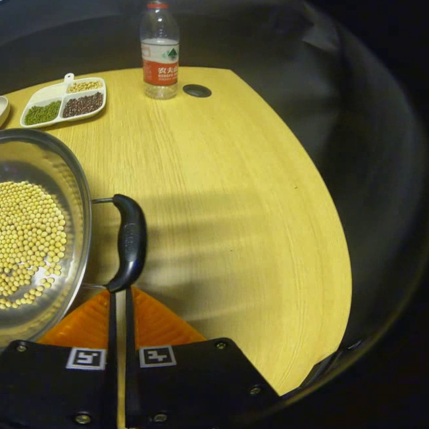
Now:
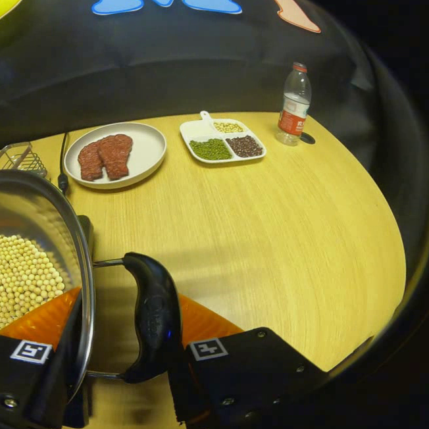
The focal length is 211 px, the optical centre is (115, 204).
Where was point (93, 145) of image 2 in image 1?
out of view
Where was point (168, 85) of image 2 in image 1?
[32, 55]
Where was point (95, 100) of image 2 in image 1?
out of view
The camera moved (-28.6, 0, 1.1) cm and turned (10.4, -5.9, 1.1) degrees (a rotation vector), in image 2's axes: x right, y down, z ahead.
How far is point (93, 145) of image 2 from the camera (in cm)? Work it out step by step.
Match in image 1: out of view, so can't triangulate
Depth by eye: about 43.3 cm
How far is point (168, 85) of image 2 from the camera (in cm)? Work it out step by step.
Match in image 1: (32, 55)
Lens distortion: too large to triangulate
Depth by eye: about 41.9 cm
